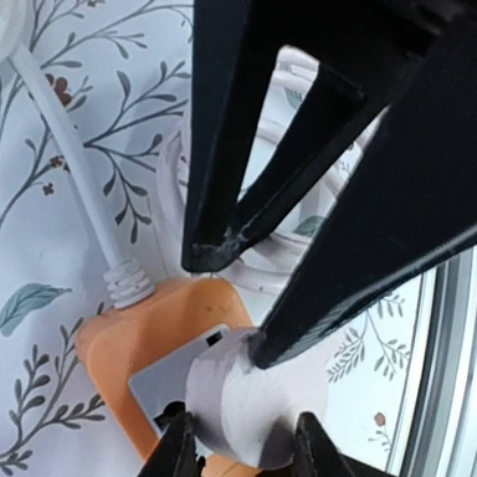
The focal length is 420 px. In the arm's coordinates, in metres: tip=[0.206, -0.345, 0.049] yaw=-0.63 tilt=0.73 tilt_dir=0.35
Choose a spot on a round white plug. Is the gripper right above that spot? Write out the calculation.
Round white plug: pixel (237, 399)
Where the gripper would land: (247, 429)
Offset right in the image ≈ -0.005 m
Offset up in the image ≈ 0.010 m
Image right, in the arm's axes = (cos(yaw), sin(yaw)) = (cos(-0.63), sin(-0.63)) = (0.808, -0.589)
Image up, in the arm's axes = (-sin(yaw), cos(yaw)) = (0.589, 0.808)
Move = offset right × image right + offset up × image up = -0.005 × (0.808, -0.589) + 0.010 × (0.589, 0.808) = (0.002, 0.011) m
Goal = tip + move = (0.206, -0.345) + (0.002, 0.011) = (0.208, -0.334) m
Length of the move = √(0.002² + 0.011²) = 0.011 m
Lined up (within 0.02 m)? 0.011 < 0.02, so yes
